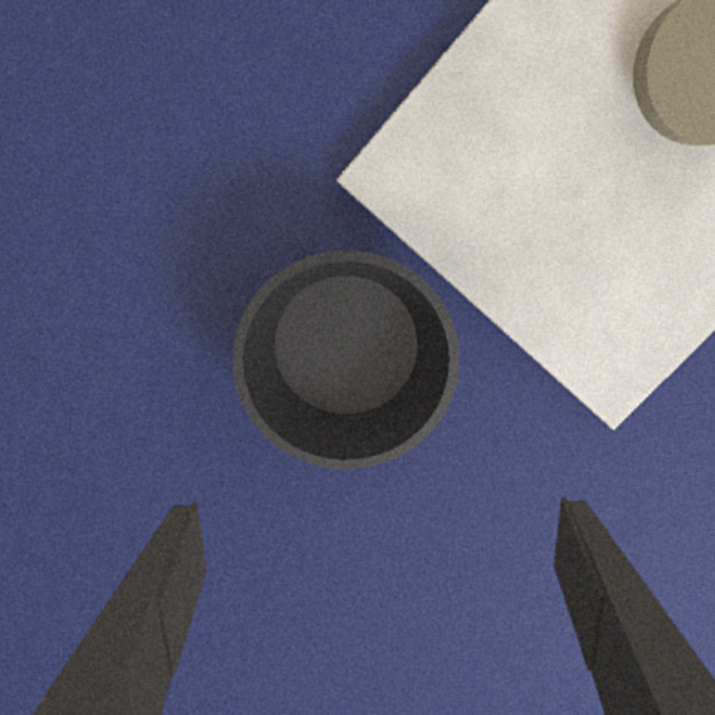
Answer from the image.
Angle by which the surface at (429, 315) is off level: 70°
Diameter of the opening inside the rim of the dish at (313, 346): 7.3 centimeters
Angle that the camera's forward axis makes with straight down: 15°
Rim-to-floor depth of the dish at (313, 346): 2.5 centimeters
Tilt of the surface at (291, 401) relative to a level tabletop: 67°
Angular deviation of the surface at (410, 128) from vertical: 90°
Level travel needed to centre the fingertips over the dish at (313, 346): 0.7 centimeters
